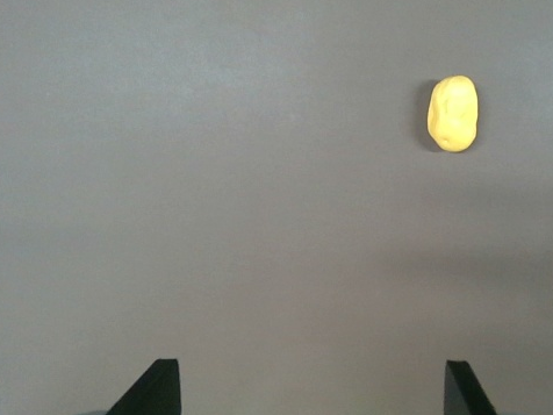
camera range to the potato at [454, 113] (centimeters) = 51.6
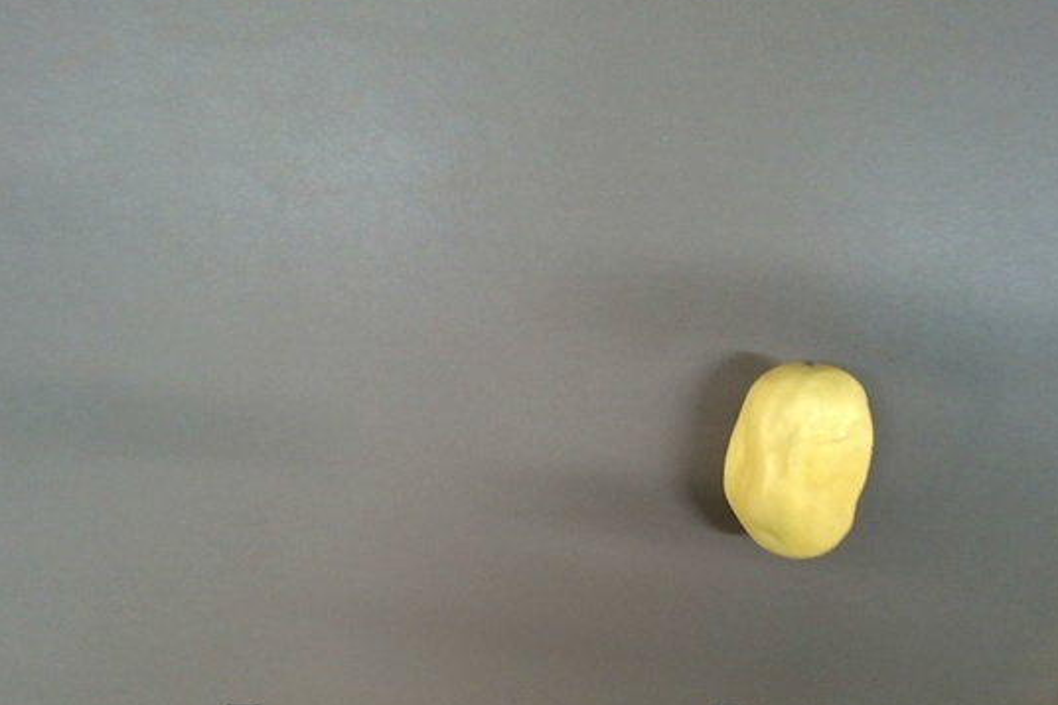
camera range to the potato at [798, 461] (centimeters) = 29.5
